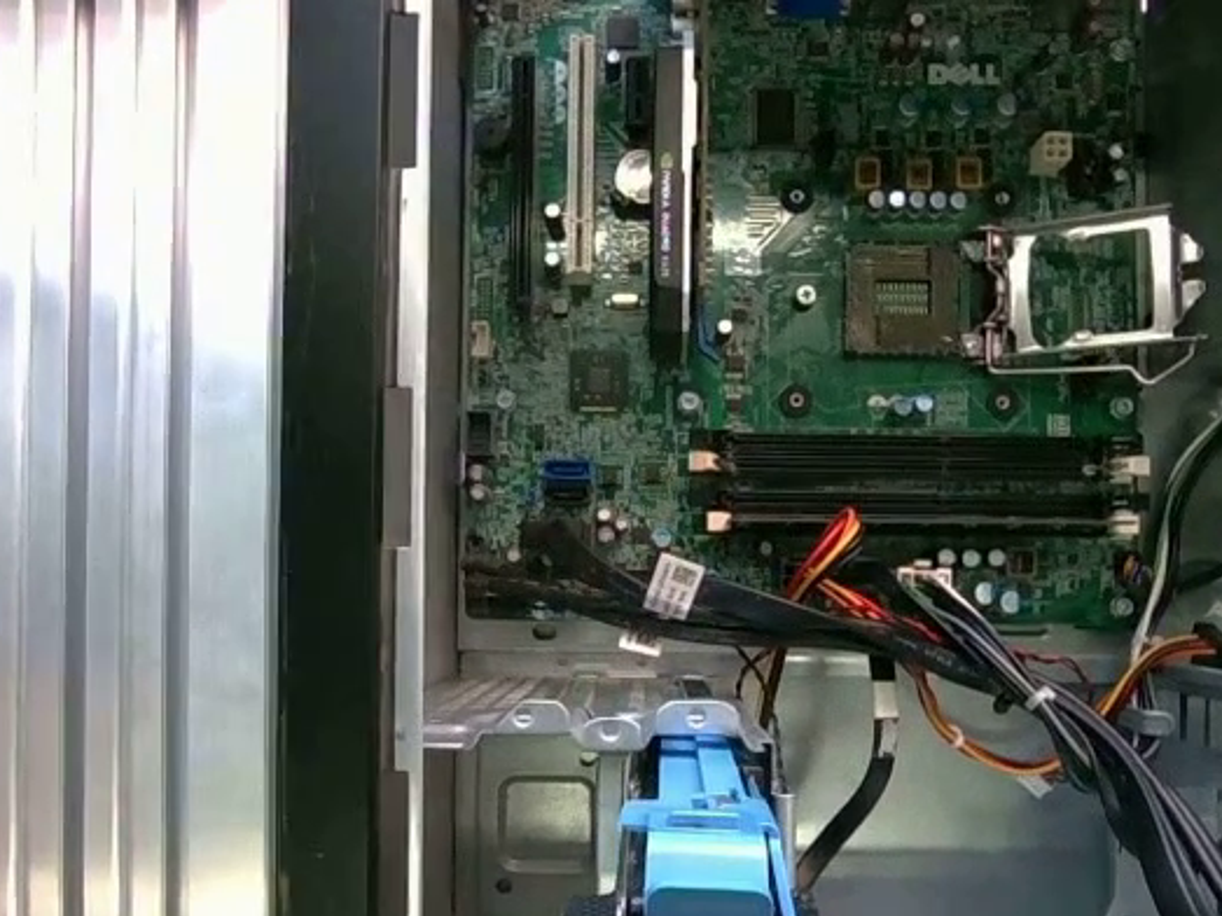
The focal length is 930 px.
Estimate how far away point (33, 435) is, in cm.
35.3
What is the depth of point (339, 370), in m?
0.179
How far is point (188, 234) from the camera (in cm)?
35.4
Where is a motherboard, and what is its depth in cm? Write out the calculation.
Pixel: (744, 209)
Edges: (470, 314), (1150, 314)
Size in pixels = 1150 − 470 = 680 px
Real size ≈ 24.0 cm
Distance = focal length × real size ÷ size in pixels = 930 × 24.0 ÷ 680 = 32.8 cm
